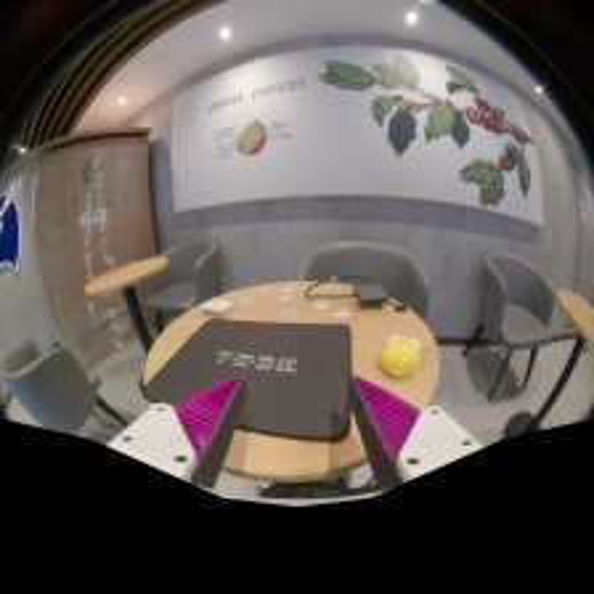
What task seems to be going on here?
A gripper seems to be getting ready to handle items on a tabletop.

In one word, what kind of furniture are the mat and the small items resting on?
Table

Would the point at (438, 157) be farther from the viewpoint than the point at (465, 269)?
no

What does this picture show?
A gripper with magenta-lined fingers reaches toward a round wooden table holding a dark mat, a yellow object and some small items, with grey chairs and a coffee cherry mural behind it.

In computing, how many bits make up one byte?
Eight bits

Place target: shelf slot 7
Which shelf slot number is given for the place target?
Slot 7

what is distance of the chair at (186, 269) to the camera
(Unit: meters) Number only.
1.86

